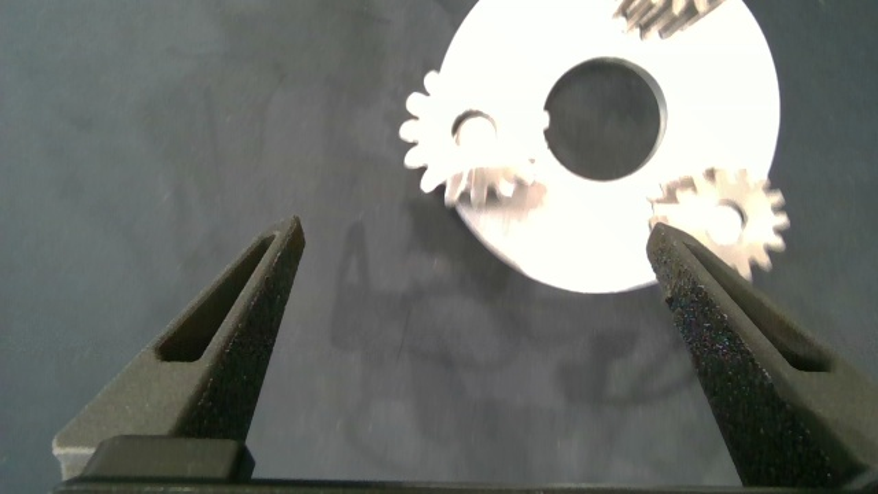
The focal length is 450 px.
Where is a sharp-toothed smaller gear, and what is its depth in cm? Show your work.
Pixel: (471, 136)
Edges: (403, 124), (532, 171)
Size in pixels = √((532 - 403)² + (171 - 124)²) = 137 px
True size ≈ 5.0 cm
Depth = focal length · true size / size in pixels = 450 · 5.0 / 137 = 16.4 cm
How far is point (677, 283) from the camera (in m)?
0.110
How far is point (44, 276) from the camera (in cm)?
20.1
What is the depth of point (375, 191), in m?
0.194
